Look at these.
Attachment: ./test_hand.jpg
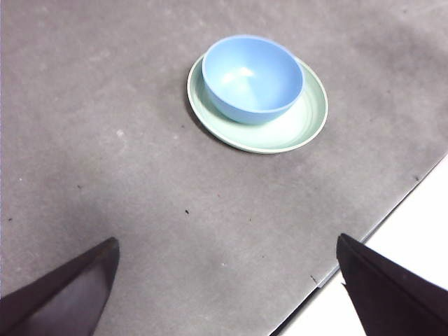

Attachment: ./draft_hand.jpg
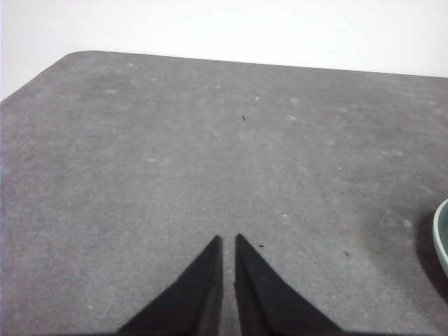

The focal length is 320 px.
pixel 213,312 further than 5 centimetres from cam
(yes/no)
yes

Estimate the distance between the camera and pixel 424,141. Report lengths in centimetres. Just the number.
46

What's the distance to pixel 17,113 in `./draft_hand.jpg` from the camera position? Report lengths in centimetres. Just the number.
42

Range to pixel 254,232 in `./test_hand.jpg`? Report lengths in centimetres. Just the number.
37

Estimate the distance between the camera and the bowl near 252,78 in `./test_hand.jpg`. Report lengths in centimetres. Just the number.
47

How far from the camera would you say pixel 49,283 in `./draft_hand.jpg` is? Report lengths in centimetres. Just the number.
22

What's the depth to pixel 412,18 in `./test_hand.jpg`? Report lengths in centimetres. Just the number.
65

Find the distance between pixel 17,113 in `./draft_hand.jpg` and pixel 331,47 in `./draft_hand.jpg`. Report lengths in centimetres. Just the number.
60

